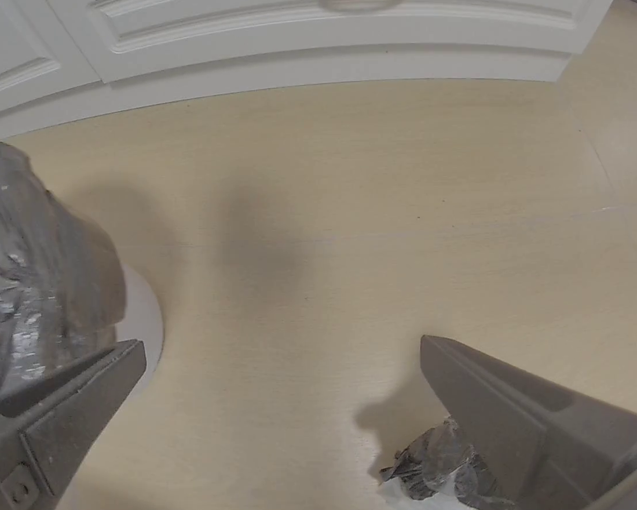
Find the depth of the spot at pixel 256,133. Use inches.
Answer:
That's 15.9 in.
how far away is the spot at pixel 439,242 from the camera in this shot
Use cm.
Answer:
Close to 35.5 cm.
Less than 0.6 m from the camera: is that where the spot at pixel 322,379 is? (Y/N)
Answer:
Y
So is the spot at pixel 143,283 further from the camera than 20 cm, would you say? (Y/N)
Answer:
Y
